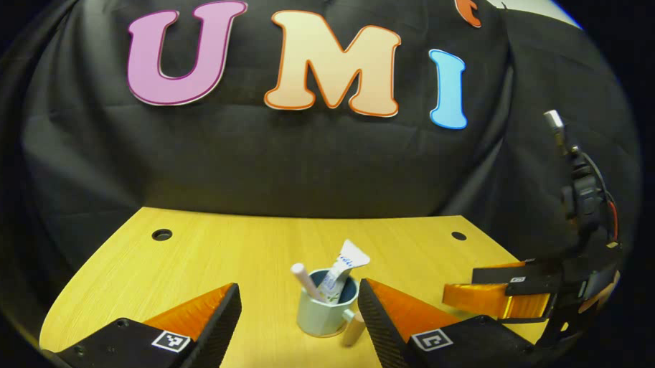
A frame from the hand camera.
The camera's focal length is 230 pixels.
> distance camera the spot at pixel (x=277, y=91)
The spot at pixel (x=277, y=91) has a depth from the camera of 47.5 centimetres.
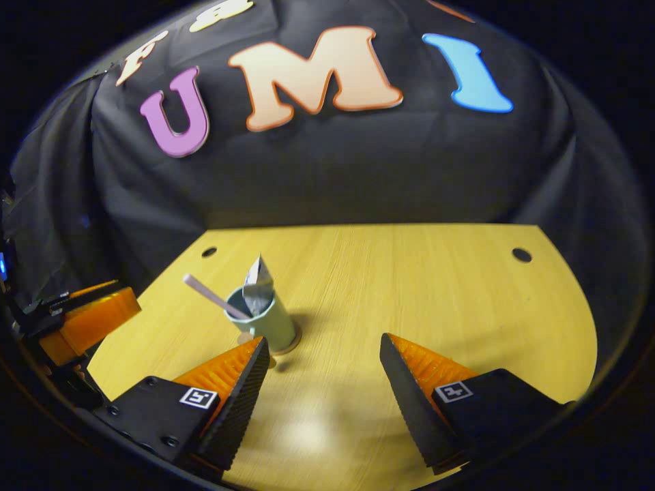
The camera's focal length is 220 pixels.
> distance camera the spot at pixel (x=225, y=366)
The spot at pixel (x=225, y=366) has a depth from the camera of 9.3 centimetres.
